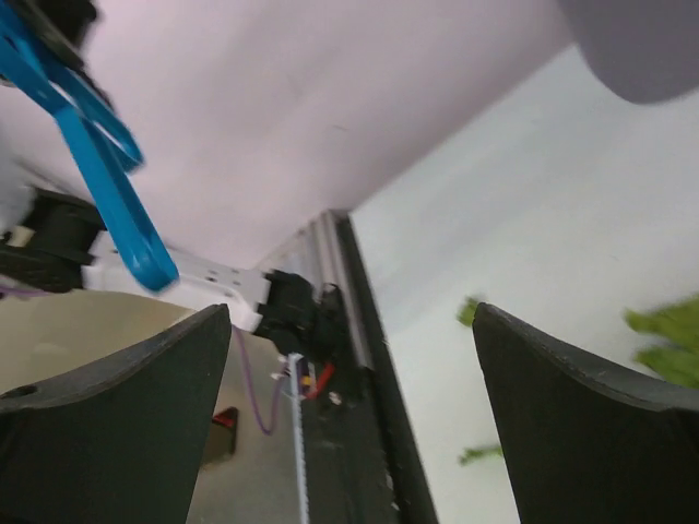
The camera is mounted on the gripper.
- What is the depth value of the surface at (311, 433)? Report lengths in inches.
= 21.8
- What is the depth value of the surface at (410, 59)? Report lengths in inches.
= 26.3
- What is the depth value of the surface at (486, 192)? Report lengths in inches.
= 23.3
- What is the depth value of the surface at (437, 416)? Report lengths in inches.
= 18.0
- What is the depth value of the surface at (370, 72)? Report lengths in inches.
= 26.5
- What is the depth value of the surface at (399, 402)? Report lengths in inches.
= 19.9
